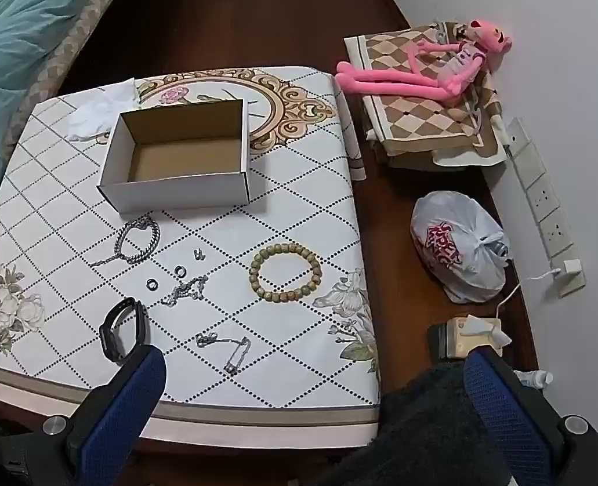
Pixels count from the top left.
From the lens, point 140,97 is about 51cm away.
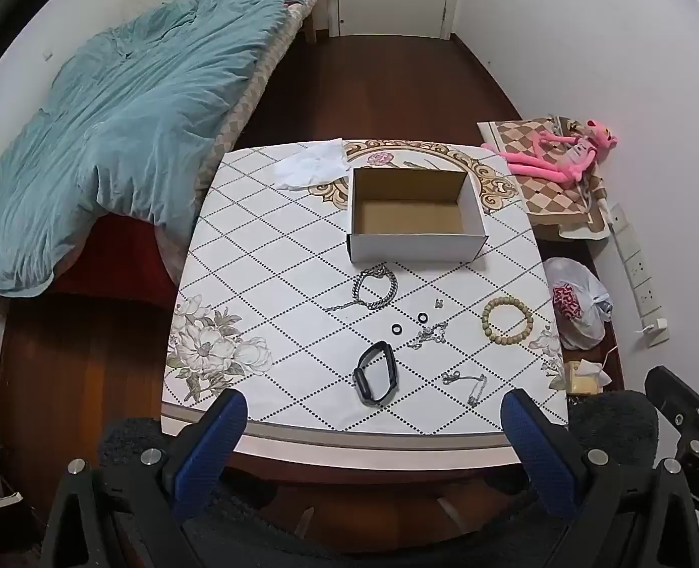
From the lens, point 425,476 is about 30cm away.
